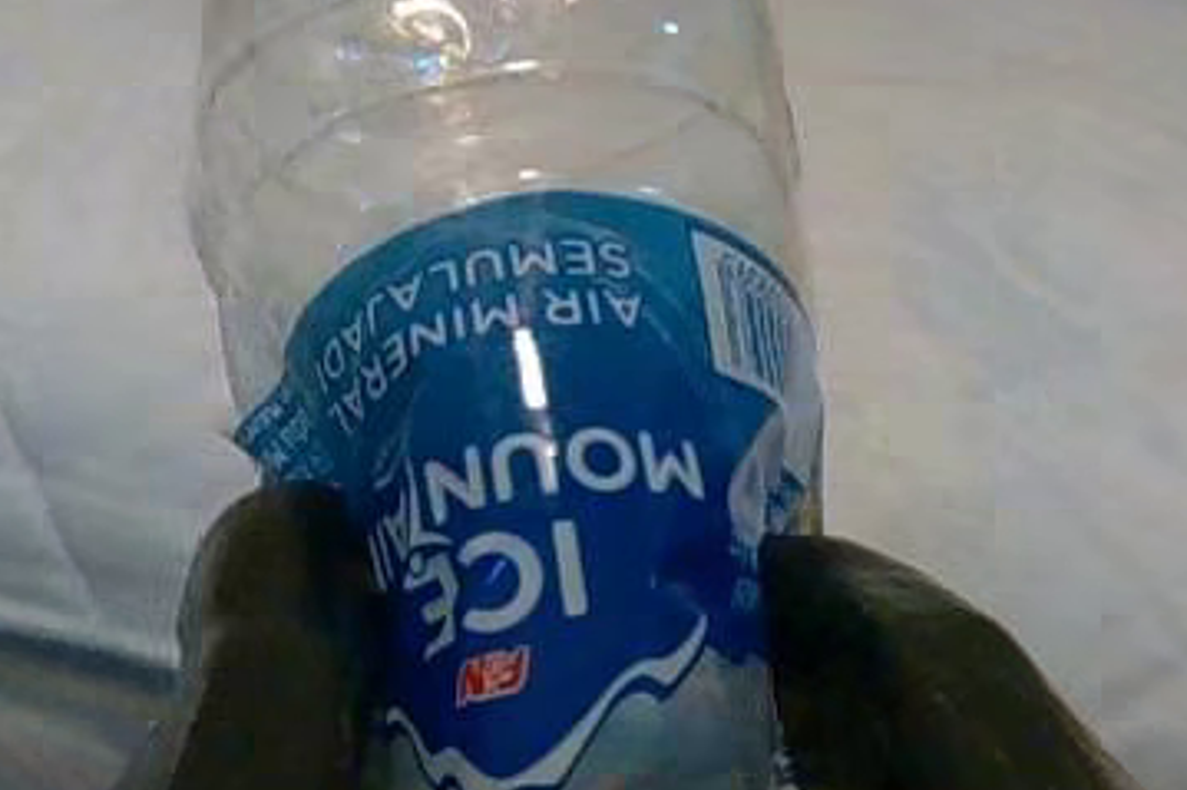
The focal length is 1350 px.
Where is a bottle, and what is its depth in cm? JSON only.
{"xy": [500, 157], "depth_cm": 10.5}
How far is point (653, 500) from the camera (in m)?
0.088
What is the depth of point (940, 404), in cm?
42.1
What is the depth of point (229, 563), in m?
0.085
